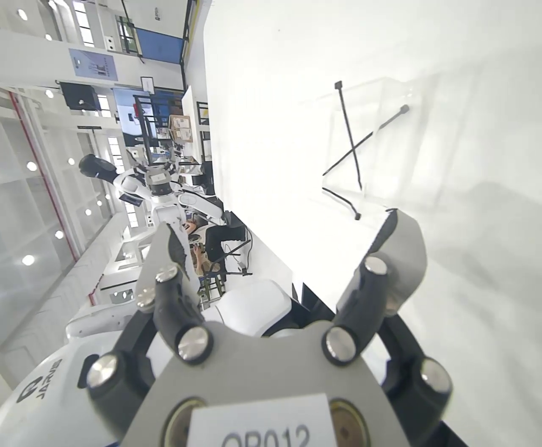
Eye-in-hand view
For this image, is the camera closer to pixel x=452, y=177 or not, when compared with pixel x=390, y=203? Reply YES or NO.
YES.
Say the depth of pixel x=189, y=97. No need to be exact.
About 152 cm.
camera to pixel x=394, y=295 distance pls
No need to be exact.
About 7 cm.
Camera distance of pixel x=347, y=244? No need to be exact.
About 21 cm.
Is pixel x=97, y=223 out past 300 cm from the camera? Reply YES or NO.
YES.
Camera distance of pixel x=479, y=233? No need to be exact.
About 12 cm.
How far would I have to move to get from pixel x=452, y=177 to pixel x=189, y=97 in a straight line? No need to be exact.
About 183 cm.
